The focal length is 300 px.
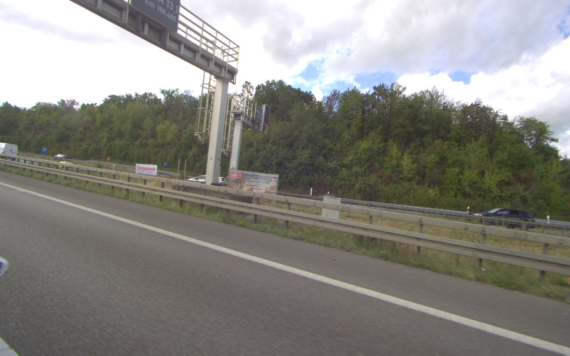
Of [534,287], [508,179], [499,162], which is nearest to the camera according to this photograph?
[534,287]

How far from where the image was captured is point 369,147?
5867cm

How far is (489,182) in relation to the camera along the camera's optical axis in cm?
5090

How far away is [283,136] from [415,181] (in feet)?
90.1

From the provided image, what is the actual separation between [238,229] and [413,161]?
55.6m

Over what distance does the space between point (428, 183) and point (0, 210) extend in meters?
56.7

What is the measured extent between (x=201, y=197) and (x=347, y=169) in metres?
47.4

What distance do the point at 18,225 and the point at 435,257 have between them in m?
9.86

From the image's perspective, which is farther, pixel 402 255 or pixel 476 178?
pixel 476 178

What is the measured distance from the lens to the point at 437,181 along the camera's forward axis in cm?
5535

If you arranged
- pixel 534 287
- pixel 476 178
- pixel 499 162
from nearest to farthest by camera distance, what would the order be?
pixel 534 287
pixel 476 178
pixel 499 162

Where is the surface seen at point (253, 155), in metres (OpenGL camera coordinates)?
(-6.54, 4.63, -62.58)

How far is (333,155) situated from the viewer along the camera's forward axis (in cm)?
6018

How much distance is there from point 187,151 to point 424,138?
175 ft

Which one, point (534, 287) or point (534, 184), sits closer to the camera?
point (534, 287)

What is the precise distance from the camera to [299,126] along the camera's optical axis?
201 feet

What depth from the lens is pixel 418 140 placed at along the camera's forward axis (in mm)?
64682

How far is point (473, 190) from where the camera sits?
168 feet

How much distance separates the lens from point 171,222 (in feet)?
29.1

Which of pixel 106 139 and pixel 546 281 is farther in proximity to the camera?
pixel 106 139

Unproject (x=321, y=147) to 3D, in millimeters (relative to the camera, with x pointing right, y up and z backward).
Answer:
(7158, 5695, -58604)

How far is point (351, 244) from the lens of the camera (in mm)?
8058

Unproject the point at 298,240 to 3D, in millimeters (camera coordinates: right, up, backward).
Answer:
(399, -1748, -8573)
